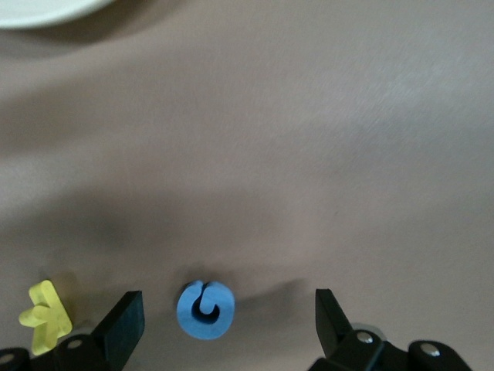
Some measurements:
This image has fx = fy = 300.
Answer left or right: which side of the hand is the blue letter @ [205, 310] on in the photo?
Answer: left
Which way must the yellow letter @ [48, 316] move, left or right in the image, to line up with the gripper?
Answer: right
